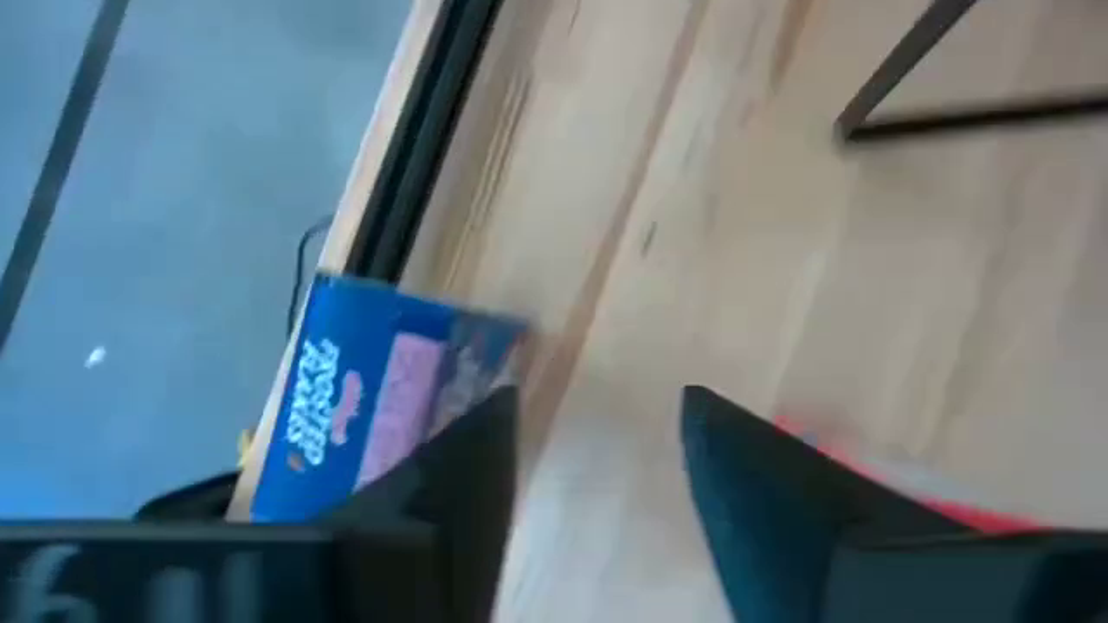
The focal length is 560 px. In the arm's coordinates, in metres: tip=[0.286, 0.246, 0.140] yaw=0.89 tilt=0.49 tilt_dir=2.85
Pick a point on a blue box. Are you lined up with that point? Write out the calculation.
Blue box: at (402, 357)
Spot straight below the gripper: (647, 389)
Error right in the picture ≈ -0.055 m
Error up in the picture ≈ 0.012 m
Picture right, in the arm's axes = (cos(yaw), sin(yaw)) = (cos(0.89), sin(0.89)) = (0.629, 0.777)
Picture up, in the arm's axes = (-sin(yaw), cos(yaw)) = (-0.777, 0.629)
Move = error right × picture right + error up × picture up = -0.055 × (0.629, 0.777) + 0.012 × (-0.777, 0.629) = (-0.044, -0.035) m
New position = tip + move = (0.286, 0.246) + (-0.044, -0.035) = (0.242, 0.211) m
Distance to move = √((-0.044)² + (-0.035)²) = 0.056 m
Lined up (within 0.02 m)? 0.056 ≥ 0.02, so no
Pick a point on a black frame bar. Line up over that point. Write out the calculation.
Black frame bar: at (863, 128)
Spot straight below the gripper: (647, 389)
Error right in the picture ≈ 0.096 m
Error up in the picture ≈ 0.113 m
Picture right, in the arm's axes = (cos(yaw), sin(yaw)) = (cos(0.89), sin(0.89)) = (0.629, 0.777)
Picture up, in the arm's axes = (-sin(yaw), cos(yaw)) = (-0.777, 0.629)
Move = error right × picture right + error up × picture up = 0.096 × (0.629, 0.777) + 0.113 × (-0.777, 0.629) = (-0.027, 0.146) m
New position = tip + move = (0.286, 0.246) + (-0.027, 0.146) = (0.259, 0.392) m
Distance to move = √((-0.027)² + 0.146²) = 0.148 m
Lined up before the move (within 0.02 m)? 0.148 ≥ 0.02, so no
